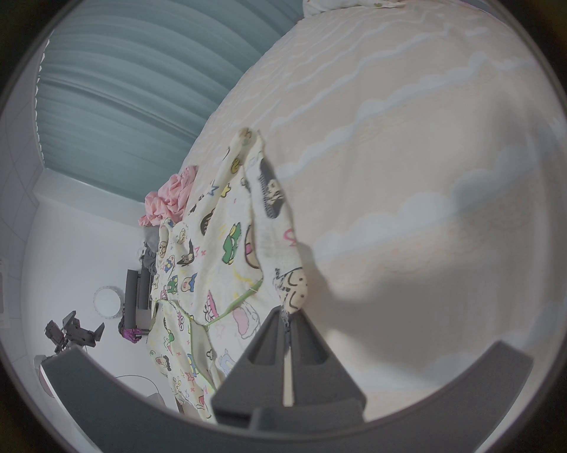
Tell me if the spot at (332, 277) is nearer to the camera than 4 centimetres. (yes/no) No
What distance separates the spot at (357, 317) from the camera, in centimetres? 6.5 centimetres
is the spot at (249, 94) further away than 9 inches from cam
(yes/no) Yes
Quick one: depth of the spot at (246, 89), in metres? 0.391 metres
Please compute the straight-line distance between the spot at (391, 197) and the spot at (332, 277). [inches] 2.1 inches
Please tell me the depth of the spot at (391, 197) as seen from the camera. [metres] 0.068 metres
